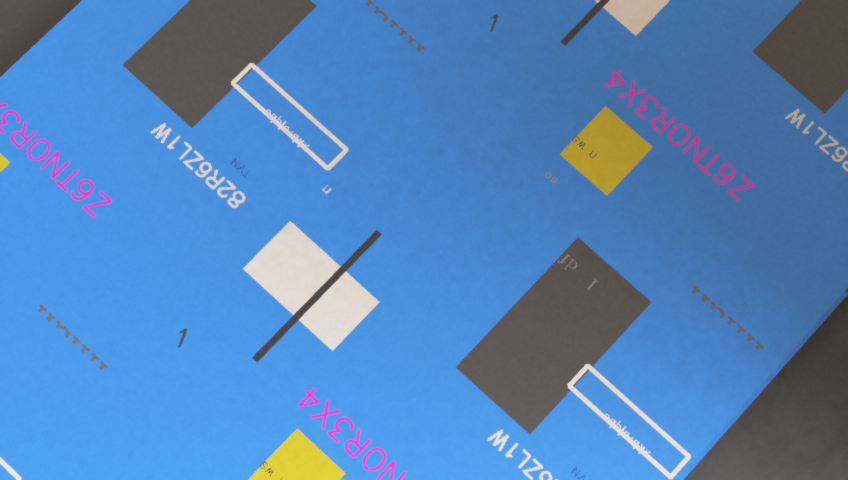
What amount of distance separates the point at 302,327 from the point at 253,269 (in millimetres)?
15

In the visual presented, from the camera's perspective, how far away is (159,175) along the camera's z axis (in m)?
0.42

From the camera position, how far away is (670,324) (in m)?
0.42

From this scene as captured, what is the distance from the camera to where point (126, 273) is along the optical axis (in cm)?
41.3

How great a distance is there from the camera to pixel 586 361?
1.356 ft

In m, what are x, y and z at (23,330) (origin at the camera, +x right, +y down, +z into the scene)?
(-0.078, 0.018, 0.409)

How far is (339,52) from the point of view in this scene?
0.43m

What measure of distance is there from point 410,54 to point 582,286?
0.06 m

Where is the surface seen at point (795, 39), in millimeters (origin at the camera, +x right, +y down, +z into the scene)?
(77, -42, 435)

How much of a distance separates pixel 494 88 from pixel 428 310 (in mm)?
49

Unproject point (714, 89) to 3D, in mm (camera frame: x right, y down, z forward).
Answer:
(60, -31, 431)

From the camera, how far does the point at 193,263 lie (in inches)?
16.31

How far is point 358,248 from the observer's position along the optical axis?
0.42 metres

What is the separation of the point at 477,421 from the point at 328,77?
0.08 meters

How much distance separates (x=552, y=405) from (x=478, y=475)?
0.02 metres

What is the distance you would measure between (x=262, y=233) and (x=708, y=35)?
0.334 feet

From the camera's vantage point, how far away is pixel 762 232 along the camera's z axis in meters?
0.42

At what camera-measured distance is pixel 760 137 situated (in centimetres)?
42.8
